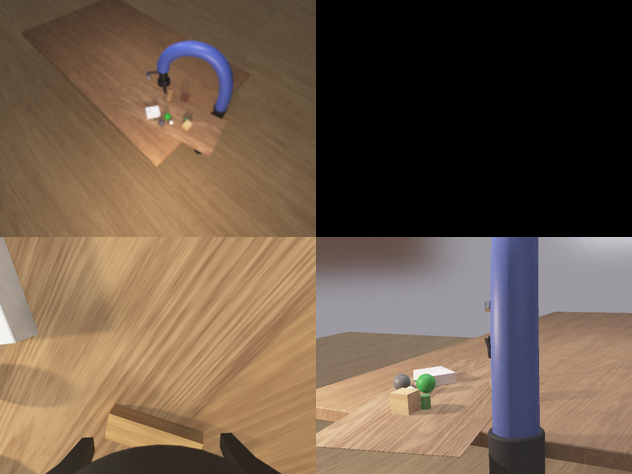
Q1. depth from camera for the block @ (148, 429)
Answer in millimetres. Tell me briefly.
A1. Along the camera's viewing axis, the block @ (148, 429) is 180mm out.

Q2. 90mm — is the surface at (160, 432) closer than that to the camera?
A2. No

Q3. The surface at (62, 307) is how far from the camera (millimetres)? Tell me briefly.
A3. Measured from the camera, the surface at (62, 307) is 169mm away.

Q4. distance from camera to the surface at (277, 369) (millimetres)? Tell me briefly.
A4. Relative to the camera, the surface at (277, 369) sits at a depth of 156mm.

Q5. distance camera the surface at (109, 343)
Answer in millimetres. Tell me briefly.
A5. From the lens, the surface at (109, 343) is about 173mm away.

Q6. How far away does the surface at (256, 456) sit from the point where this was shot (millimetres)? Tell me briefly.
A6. The surface at (256, 456) has a depth from the camera of 188mm.

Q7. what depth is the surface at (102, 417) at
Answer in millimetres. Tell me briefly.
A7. The surface at (102, 417) is at a depth of 205mm.

